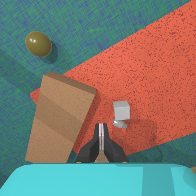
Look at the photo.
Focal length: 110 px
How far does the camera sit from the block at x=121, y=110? 231 millimeters.
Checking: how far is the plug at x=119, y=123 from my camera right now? 259 millimeters.
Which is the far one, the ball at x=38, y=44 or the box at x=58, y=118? The box.
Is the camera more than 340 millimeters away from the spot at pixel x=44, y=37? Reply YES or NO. NO.
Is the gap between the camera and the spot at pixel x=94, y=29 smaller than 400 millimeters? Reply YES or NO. YES.
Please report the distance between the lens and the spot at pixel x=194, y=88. 240 millimeters.
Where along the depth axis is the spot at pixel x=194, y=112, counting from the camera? 262 millimeters.
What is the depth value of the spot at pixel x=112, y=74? 235 millimeters.
